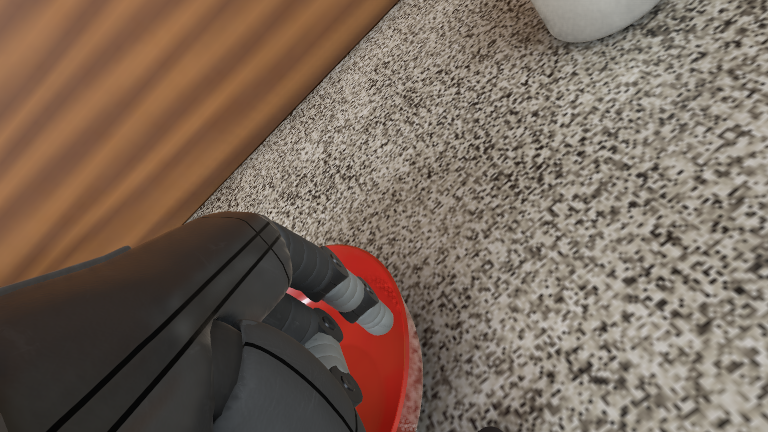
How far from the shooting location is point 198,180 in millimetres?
610

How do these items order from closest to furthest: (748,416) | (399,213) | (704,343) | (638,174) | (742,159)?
(748,416), (704,343), (742,159), (638,174), (399,213)

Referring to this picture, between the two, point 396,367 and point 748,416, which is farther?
point 396,367

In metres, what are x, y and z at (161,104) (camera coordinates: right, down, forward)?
(-0.253, -0.127, 0.547)

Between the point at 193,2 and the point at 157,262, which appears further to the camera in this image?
the point at 193,2

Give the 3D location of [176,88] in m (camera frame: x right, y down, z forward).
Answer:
(-0.235, -0.144, 0.543)

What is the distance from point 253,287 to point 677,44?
0.960ft

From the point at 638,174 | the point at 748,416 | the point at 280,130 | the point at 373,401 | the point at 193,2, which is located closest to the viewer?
the point at 748,416

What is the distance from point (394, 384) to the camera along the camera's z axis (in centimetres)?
26.6

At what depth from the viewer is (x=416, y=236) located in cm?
33.5

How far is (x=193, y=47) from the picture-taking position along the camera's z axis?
0.53 m

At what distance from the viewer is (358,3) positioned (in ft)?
1.82

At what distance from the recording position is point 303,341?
14.1 cm

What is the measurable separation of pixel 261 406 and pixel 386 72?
45.8 cm

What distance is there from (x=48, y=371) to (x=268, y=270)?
0.05 meters

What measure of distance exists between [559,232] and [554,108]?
9.6 cm

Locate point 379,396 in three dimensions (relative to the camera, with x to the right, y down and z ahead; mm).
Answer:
(-3, 103, 274)

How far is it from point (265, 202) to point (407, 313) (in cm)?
31.3

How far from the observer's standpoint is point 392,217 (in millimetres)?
363

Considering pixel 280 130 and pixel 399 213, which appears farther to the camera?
pixel 280 130

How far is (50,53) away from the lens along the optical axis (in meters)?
0.49

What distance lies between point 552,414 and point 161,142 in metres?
0.52

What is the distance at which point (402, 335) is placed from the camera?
0.900 feet
